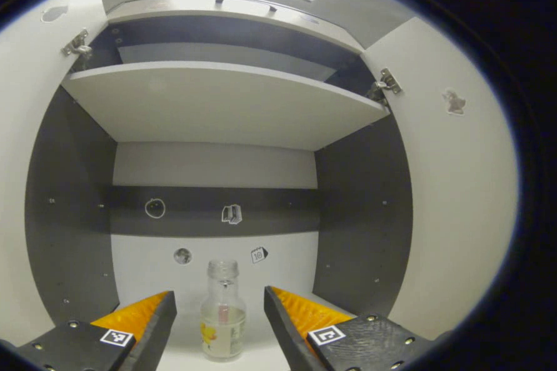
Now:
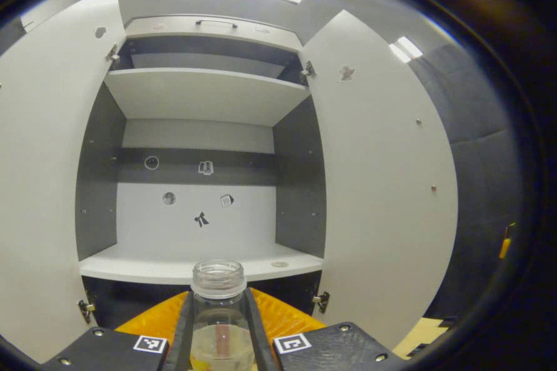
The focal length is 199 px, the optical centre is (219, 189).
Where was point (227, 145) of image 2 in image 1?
[260, 179]
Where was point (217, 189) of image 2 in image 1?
[246, 241]
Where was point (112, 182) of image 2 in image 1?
[103, 234]
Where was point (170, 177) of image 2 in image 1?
[183, 228]
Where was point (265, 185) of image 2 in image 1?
[306, 232]
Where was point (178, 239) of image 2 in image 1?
[196, 304]
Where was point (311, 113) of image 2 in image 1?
[385, 146]
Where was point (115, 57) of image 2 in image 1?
[83, 49]
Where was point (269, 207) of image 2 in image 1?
[309, 259]
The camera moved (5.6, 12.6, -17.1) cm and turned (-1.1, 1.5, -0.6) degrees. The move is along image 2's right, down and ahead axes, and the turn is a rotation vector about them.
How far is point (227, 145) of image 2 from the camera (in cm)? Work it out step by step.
In image 1: (260, 179)
Lens distortion: too large to triangulate
Depth by eye ≈ 62.2 cm
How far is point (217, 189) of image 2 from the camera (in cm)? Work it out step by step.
In image 1: (246, 241)
Lens distortion: too large to triangulate
Depth by eye ≈ 60.2 cm
